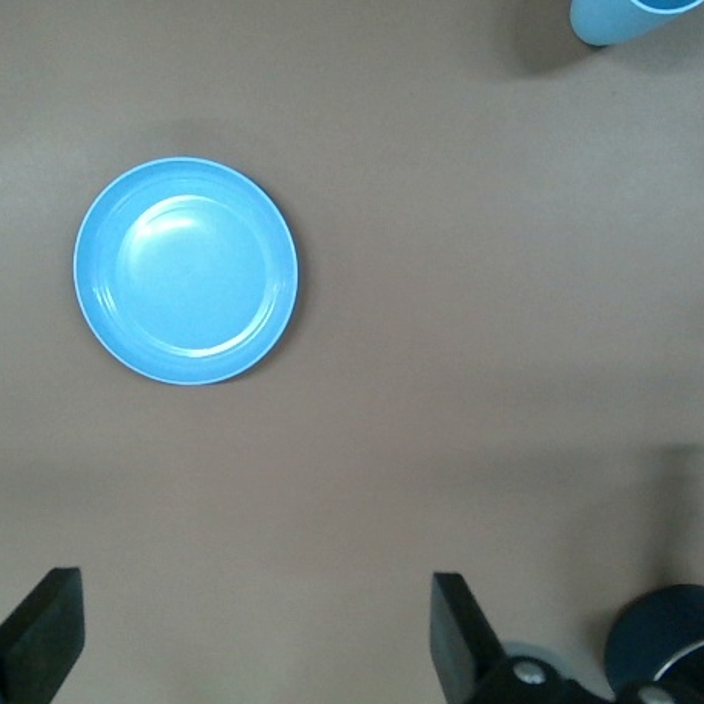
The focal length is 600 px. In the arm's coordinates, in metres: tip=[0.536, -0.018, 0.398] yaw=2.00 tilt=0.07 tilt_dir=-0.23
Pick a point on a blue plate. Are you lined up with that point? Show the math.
Blue plate: at (186, 272)
Where the gripper would land: (304, 359)
Error right in the image ≈ -0.107 m
Error up in the image ≈ 0.083 m
Image right, in the arm's axes = (cos(yaw), sin(yaw)) = (cos(2.00), sin(2.00)) = (-0.416, 0.909)
Image up, in the arm's axes = (-sin(yaw), cos(yaw)) = (-0.909, -0.416)
Move = error right * image right + error up * image up = -0.107 * (-0.416, 0.909) + 0.083 * (-0.909, -0.416) = (-0.031, -0.132) m
New position = tip + move = (0.536, -0.018) + (-0.031, -0.132) = (0.505, -0.150) m
Distance to move = sqrt((-0.031)^2 + (-0.132)^2) = 0.136 m
Lined up (within 0.02 m)? 0.136 >= 0.02, so no
